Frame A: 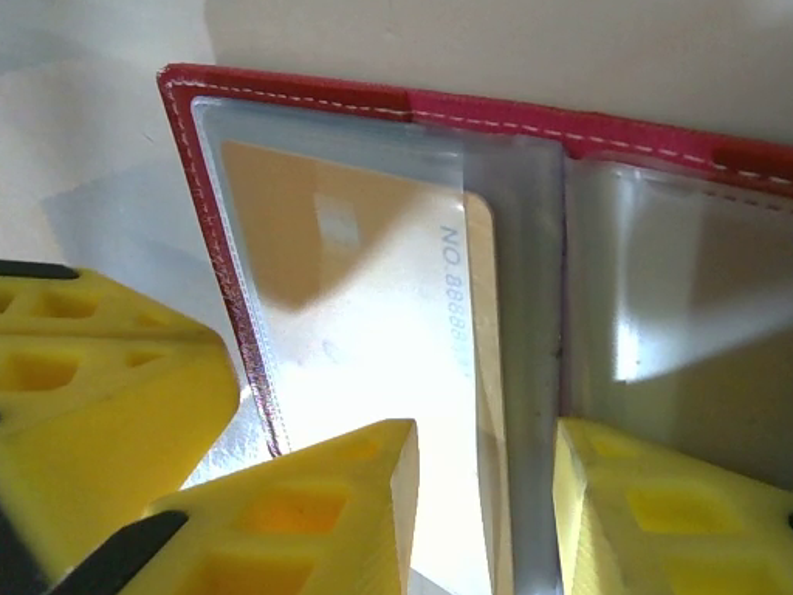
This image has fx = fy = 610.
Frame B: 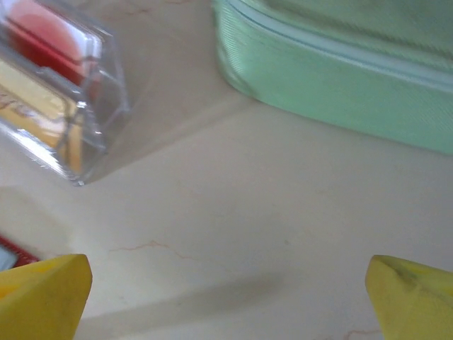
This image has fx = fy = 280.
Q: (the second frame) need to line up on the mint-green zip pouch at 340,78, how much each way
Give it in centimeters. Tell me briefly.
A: Shift 5.3 cm to the right and 5.2 cm up.
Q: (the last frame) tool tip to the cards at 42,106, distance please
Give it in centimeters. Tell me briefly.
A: 13.0 cm away.
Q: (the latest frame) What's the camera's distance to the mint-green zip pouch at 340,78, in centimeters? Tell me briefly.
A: I'd say 13.2 cm.
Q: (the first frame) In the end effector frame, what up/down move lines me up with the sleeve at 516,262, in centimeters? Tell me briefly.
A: Target offset 3.4 cm up.
